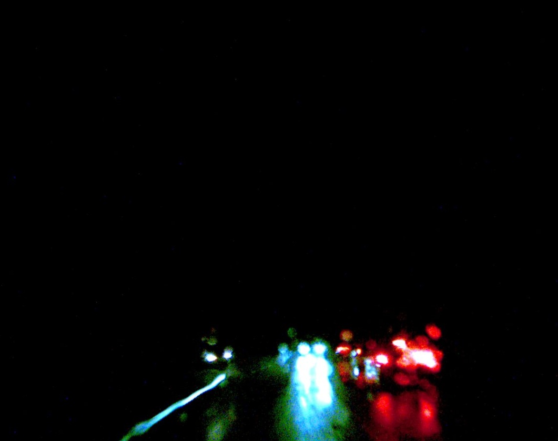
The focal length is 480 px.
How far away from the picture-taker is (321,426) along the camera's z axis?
345 inches

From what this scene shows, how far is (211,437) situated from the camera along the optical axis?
8.20m

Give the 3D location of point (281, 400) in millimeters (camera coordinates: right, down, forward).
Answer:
(81, 5161, 13055)

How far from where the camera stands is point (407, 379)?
15.0 meters

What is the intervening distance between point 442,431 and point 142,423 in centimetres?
603

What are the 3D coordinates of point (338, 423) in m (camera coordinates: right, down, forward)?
(1.22, 4.04, 8.98)

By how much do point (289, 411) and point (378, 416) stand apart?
232cm

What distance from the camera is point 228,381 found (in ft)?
69.4

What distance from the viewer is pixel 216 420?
33.6 ft

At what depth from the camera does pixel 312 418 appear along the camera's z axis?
9.75 meters

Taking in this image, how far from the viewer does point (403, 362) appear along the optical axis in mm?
15116

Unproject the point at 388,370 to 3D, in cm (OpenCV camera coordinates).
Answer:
(363, 492, 1515)

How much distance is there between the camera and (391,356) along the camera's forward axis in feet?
50.2

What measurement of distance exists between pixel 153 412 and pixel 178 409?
120 cm

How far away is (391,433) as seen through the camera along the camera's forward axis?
7.75 meters
